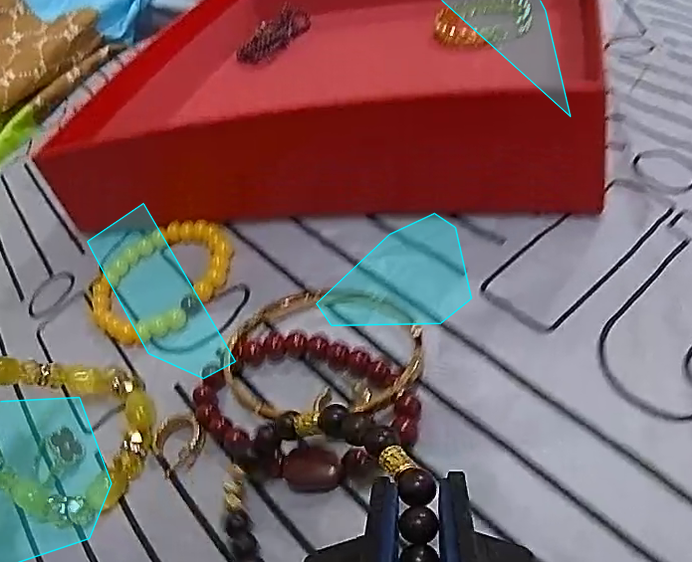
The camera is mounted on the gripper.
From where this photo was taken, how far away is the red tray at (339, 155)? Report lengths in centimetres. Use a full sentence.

The photo places the red tray at (339, 155) at a depth of 21.1 cm.

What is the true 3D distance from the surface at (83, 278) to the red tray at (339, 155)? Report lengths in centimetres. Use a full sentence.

The red tray at (339, 155) lies at a distance from the surface at (83, 278) of about 13.3 cm.

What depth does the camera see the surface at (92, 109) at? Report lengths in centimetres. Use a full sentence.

The photo places the surface at (92, 109) at a depth of 28.7 cm.

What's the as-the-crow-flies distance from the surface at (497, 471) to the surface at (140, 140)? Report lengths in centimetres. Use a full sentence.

Measured in 3D, the distance from the surface at (497, 471) to the surface at (140, 140) is 17.6 cm.

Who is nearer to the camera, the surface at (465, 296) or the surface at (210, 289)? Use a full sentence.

Of the surface at (465, 296) and the surface at (210, 289), the one in front from the camera's view is the surface at (465, 296).

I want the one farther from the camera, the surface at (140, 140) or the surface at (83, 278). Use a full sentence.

When the surface at (140, 140) and the surface at (83, 278) are compared by camera distance, the farther is the surface at (83, 278).

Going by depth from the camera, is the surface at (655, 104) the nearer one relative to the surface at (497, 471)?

No

